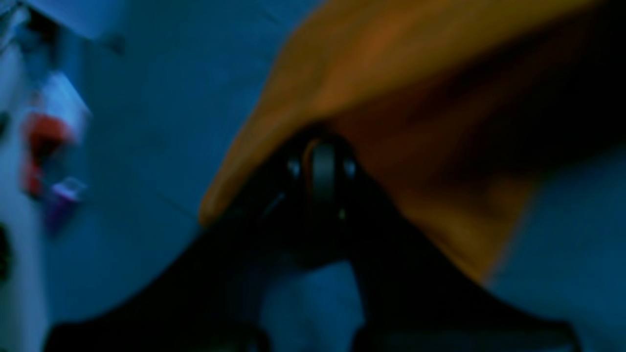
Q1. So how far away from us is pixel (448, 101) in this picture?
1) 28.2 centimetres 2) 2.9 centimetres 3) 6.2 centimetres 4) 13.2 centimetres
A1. 4)

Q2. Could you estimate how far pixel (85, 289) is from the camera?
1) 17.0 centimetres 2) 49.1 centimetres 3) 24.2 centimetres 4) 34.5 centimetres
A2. 3)

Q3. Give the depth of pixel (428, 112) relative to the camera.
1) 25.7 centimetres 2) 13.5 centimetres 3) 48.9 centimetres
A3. 2)

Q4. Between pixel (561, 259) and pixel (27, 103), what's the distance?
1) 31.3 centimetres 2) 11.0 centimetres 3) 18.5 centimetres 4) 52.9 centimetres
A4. 4)

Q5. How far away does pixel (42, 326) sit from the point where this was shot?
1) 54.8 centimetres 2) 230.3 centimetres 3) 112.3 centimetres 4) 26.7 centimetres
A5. 4)

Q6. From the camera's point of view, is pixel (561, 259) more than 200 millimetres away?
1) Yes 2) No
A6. 2)

